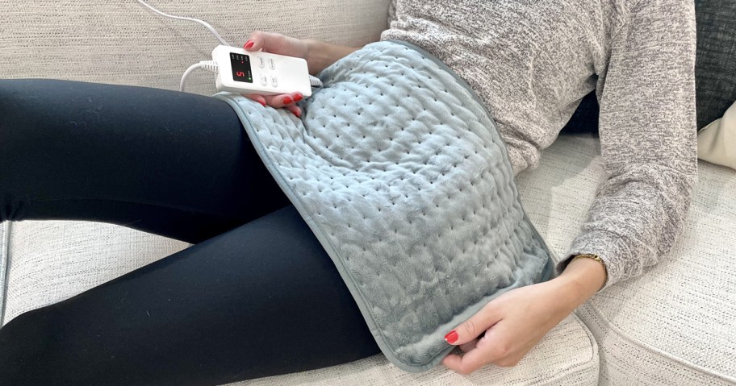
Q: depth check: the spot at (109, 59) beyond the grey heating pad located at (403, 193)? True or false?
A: true
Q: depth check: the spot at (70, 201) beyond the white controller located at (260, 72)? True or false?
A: false
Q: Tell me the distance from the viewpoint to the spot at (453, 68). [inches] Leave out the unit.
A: 42.5
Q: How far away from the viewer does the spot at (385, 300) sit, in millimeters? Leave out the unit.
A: 918
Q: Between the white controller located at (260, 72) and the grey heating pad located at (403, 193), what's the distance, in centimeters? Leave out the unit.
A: 25.5
